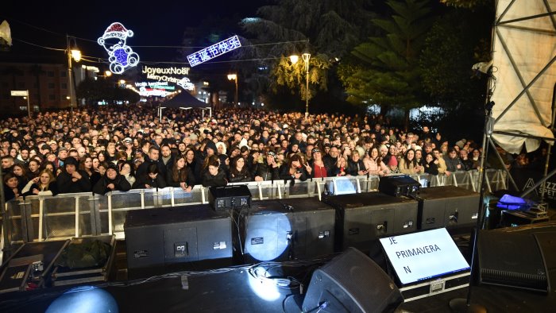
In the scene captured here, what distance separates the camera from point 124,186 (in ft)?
21.0

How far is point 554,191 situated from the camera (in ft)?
29.6

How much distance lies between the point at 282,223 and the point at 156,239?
1.41 m

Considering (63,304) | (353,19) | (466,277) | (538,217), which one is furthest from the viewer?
(353,19)

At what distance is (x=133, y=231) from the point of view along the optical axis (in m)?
3.85

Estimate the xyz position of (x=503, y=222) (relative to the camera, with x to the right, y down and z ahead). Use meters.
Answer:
(3.96, 1.15, 6.37)

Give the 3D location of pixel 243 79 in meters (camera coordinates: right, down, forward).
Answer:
(-3.13, -6.95, 33.00)

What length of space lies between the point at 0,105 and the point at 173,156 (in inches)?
2944

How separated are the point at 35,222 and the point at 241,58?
25217mm

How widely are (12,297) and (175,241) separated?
1.49 m

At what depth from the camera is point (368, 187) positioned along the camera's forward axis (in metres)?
7.88

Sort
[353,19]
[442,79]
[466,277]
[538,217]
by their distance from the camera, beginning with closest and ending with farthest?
[466,277], [538,217], [442,79], [353,19]

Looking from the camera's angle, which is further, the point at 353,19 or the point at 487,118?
the point at 353,19

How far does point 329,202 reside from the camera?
15.9 ft

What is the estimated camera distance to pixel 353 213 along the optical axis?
4566 millimetres

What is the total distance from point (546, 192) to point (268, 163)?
7094 mm

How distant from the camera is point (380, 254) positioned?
3.55 m

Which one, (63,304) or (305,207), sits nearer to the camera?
(63,304)

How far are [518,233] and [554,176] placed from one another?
7.14 metres

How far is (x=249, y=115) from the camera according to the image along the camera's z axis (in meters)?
24.9

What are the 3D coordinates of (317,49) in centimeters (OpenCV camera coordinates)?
(292, -793, 2702)

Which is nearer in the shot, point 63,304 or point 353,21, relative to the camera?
point 63,304

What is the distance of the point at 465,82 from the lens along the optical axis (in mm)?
13391
